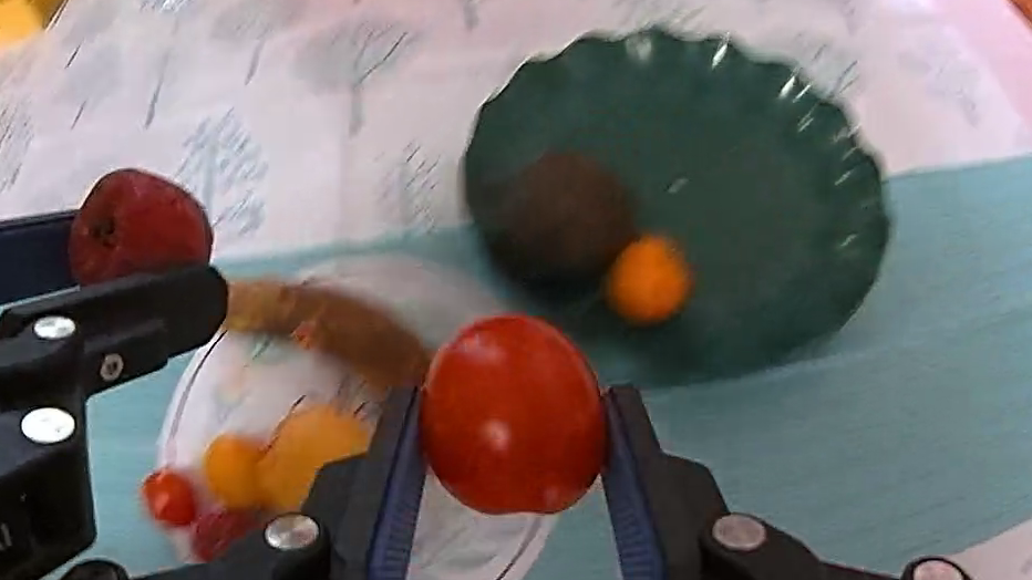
[request] Suppose the dark red wrinkled fruit at (136, 221) and the small orange fruit at (648, 277) swapped spots. In the image, which side of the dark red wrinkled fruit at (136, 221) would the small orange fruit at (648, 277) then be on: left or right?
[reply] left
[request] If the dark red wrinkled fruit at (136, 221) and the red tomato at (512, 426) swapped places, which way would the dark red wrinkled fruit at (136, 221) have to move across the image, right or left?
[reply] right
